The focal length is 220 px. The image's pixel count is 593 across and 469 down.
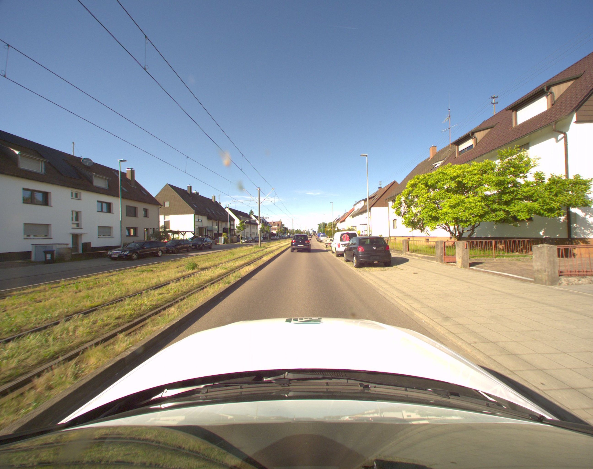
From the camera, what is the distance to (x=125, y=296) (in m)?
5.88

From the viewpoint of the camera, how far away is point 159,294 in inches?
231

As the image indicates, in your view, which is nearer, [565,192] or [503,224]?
[565,192]

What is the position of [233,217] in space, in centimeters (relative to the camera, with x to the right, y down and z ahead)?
(-2264, -512, 7522)

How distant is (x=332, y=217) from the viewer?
166 ft

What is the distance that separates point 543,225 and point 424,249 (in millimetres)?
5428

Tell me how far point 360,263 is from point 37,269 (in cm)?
1830

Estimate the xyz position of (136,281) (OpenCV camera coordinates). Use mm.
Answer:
(-5712, 1640, 7700)

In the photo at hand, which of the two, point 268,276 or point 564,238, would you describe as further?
point 564,238

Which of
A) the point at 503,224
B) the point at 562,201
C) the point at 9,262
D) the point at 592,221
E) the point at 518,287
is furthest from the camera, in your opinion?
the point at 9,262

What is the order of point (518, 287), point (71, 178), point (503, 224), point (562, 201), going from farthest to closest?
1. point (71, 178)
2. point (503, 224)
3. point (562, 201)
4. point (518, 287)

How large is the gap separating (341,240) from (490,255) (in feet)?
26.1

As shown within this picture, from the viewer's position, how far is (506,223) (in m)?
13.2

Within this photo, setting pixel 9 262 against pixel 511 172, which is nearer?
pixel 511 172

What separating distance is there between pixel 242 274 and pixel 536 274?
8.77 m

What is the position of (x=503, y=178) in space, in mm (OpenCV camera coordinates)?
(8311, -2223, 9073)

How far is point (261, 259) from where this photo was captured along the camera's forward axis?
14.1m

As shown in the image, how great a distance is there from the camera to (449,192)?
12337 mm

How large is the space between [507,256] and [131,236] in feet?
122

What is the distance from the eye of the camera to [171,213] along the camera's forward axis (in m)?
45.2

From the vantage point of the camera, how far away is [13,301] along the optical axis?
5804 mm

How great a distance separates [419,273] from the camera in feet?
26.4

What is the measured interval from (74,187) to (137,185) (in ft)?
42.6
